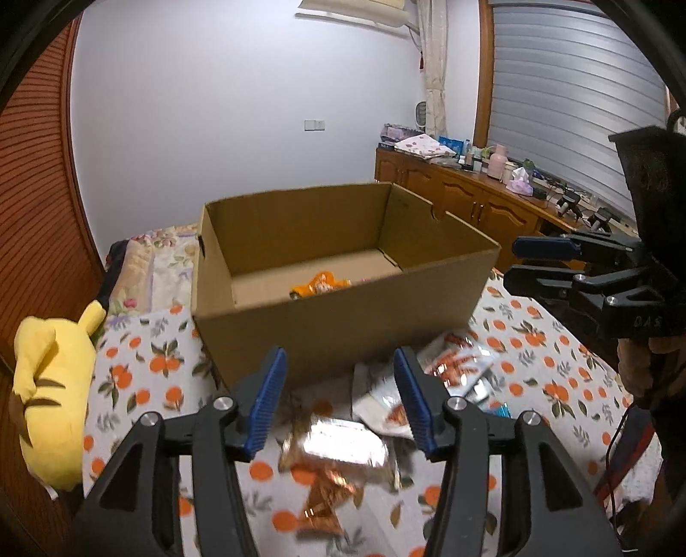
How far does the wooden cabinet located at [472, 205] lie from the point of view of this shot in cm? 140.8 centimeters
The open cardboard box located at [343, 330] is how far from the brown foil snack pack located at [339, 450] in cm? 10.0 centimeters
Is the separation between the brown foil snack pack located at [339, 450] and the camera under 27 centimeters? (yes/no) Yes
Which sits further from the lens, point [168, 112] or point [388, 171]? Point [388, 171]
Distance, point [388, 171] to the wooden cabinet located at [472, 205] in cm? 90.7 centimeters
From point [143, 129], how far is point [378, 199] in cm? 188.9 centimeters
